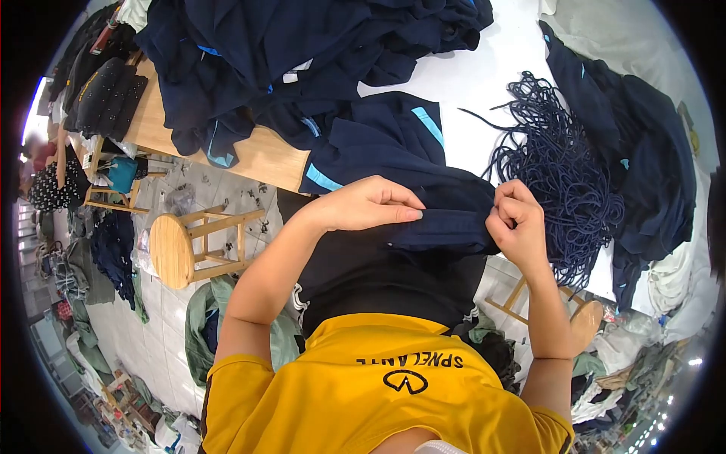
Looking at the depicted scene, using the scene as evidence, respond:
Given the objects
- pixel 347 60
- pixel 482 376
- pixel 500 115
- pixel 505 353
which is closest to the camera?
pixel 482 376

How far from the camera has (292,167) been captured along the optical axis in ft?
1.463

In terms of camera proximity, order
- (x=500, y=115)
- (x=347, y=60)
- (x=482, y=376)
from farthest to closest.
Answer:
1. (x=500, y=115)
2. (x=347, y=60)
3. (x=482, y=376)

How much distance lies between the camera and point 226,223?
84.3 centimetres

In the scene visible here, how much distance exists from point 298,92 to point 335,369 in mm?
403

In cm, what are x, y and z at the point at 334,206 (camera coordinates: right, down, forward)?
(-3.8, -2.1, 25.1)

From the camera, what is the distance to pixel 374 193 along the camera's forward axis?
257 mm

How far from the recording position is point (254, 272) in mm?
265

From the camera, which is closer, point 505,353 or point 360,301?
point 360,301

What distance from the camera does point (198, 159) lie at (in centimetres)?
44.9

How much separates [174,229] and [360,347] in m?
0.801

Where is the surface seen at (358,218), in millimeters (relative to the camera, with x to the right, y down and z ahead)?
(-13, -8, 252)

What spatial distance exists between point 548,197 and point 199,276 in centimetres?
111.1

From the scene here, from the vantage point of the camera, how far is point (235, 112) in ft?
1.312

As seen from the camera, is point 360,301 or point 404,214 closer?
point 404,214

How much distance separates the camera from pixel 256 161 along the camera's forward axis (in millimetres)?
450

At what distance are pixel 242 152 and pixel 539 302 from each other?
0.614 meters

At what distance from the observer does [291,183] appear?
17.59 inches

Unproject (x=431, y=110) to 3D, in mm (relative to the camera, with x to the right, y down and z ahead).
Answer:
(119, -227, 407)

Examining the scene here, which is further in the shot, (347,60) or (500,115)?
(500,115)

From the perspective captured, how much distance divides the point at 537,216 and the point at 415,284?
23.5cm

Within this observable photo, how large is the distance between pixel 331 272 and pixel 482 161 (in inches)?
15.45

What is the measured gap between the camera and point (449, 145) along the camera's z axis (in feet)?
1.396
